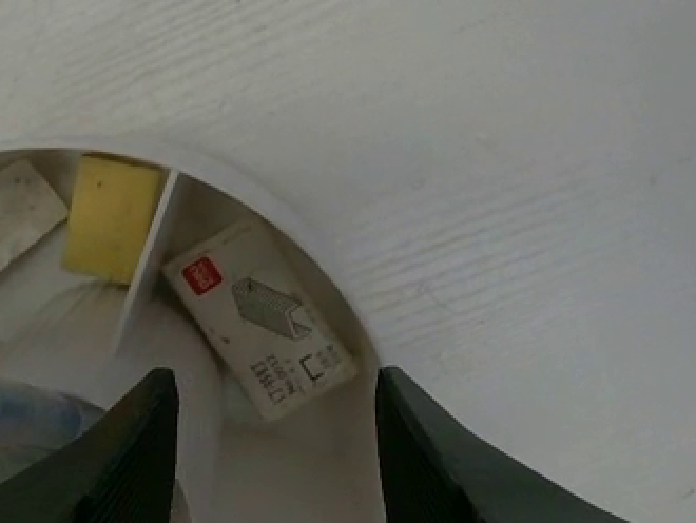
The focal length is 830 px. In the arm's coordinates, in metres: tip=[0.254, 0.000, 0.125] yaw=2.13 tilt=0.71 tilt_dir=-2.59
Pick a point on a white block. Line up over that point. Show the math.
White block: pixel (11, 209)
Where the gripper would land: (279, 282)
Error right in the picture ≈ -0.071 m
Error up in the picture ≈ 0.020 m
Picture right, in the arm's axes = (cos(yaw), sin(yaw)) = (cos(2.13), sin(2.13)) = (-0.531, 0.848)
Picture up, in the arm's axes = (-sin(yaw), cos(yaw)) = (-0.848, -0.531)
Move = error right · picture right + error up · picture up = -0.071 · (-0.531, 0.848) + 0.020 · (-0.848, -0.531) = (0.021, -0.071) m
Goal = tip + move = (0.254, 0.000) + (0.021, -0.071) = (0.275, -0.071) m
Distance to move = √(0.021² + (-0.071)²) = 0.074 m
Lined up already (within 0.02 m)? 0.074 ≥ 0.02, so no
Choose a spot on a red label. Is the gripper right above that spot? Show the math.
Red label: pixel (199, 277)
Where the gripper would land: (279, 282)
Error right in the picture ≈ -0.021 m
Error up in the picture ≈ 0.002 m
Picture right, in the arm's axes = (cos(yaw), sin(yaw)) = (cos(2.13), sin(2.13)) = (-0.531, 0.848)
Picture up, in the arm's axes = (-sin(yaw), cos(yaw)) = (-0.848, -0.531)
Move = error right · picture right + error up · picture up = -0.021 · (-0.531, 0.848) + 0.002 · (-0.848, -0.531) = (0.009, -0.019) m
Goal = tip + move = (0.254, 0.000) + (0.009, -0.019) = (0.263, -0.019) m
Distance to move = √(0.009² + (-0.019)²) = 0.021 m
Lined up (within 0.02 m)? 0.021 ≥ 0.02, so no
